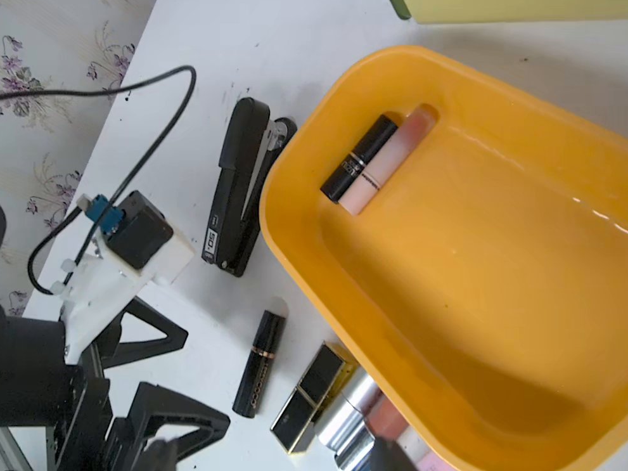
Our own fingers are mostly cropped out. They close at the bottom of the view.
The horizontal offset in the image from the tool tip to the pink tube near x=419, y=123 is 11 centimeters right.
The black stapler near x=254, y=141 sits 31 centimeters from the gripper's fingertips.
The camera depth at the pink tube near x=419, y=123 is 32 centimeters.
